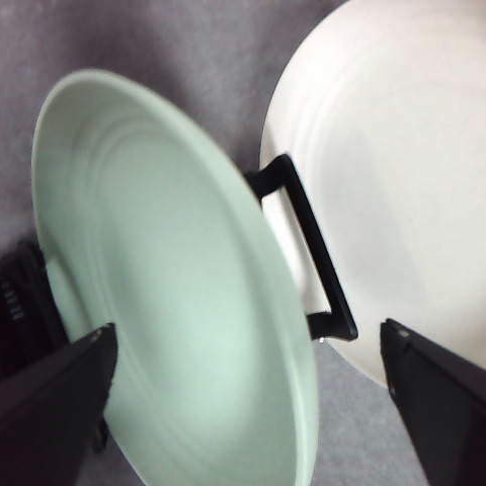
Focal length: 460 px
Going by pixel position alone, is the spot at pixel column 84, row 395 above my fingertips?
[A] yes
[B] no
B
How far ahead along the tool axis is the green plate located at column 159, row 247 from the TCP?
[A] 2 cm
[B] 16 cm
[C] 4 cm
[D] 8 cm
D
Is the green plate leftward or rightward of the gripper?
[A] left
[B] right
A
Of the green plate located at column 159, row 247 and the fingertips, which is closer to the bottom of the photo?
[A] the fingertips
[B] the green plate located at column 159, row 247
A
